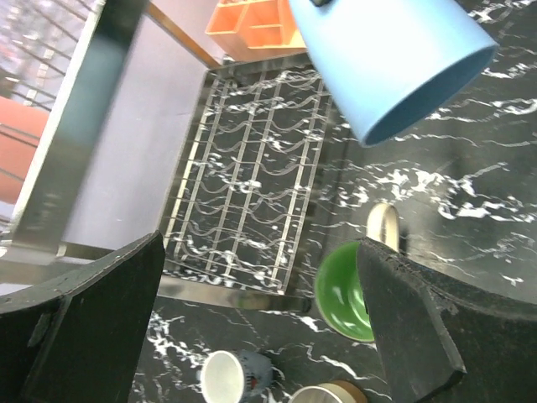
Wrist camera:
Suppose the frame were flipped horizontally; would the light-blue tumbler at <394, 59> then be leftward of the small grey cup at <225, 378>? Yes.
Listing the light-blue tumbler at <394, 59> and the salmon-pink tumbler at <21, 147> by position from left to right, someone accidentally reversed the order. Which ended up last, the light-blue tumbler at <394, 59> or the salmon-pink tumbler at <21, 147>? The salmon-pink tumbler.
Does the salmon-pink tumbler at <21, 147> sit sideways between the green-lined cream mug at <340, 294> and the image's right edge? No.
Sweeping upward from the bottom border of the picture, would the green-lined cream mug at <340, 294> be reached after the salmon-pink tumbler at <21, 147>? No.
Which direction, right or left from the camera's perspective, does the small grey cup at <225, 378> travel if someone pushes it directly away from the green-lined cream mug at <340, 294>? Left.
